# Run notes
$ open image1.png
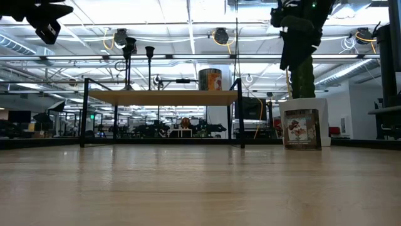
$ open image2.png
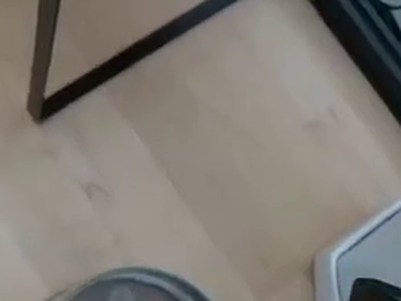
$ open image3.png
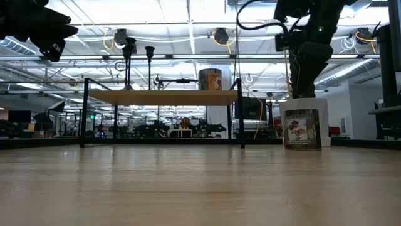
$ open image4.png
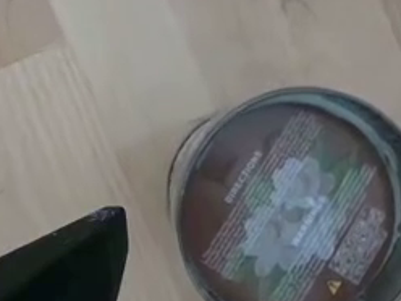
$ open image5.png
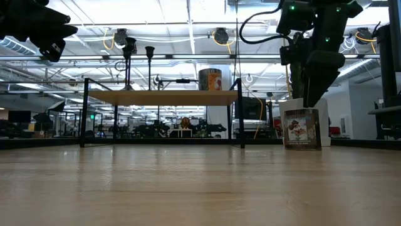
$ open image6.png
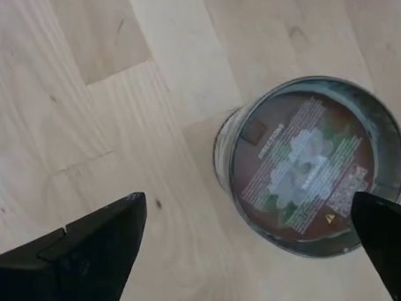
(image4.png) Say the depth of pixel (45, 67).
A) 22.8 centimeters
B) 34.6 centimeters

A

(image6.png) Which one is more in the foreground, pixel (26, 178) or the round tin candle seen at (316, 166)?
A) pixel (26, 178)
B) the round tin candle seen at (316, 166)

B

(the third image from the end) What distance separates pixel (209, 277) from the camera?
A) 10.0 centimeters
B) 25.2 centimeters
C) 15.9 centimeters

C

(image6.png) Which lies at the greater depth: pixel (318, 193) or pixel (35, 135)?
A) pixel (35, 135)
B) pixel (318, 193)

A

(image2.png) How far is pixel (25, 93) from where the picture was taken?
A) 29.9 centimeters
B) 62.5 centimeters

A

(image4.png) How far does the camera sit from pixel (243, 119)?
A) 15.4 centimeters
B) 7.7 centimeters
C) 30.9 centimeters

A

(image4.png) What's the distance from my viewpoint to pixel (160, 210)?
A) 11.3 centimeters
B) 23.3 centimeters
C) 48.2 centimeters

B

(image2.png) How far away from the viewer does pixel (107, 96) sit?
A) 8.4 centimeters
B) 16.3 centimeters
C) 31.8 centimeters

C

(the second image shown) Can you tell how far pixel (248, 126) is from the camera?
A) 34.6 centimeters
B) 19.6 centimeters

A

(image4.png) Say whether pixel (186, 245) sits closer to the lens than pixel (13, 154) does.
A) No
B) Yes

B

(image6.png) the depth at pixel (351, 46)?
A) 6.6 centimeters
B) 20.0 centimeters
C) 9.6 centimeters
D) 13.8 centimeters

B

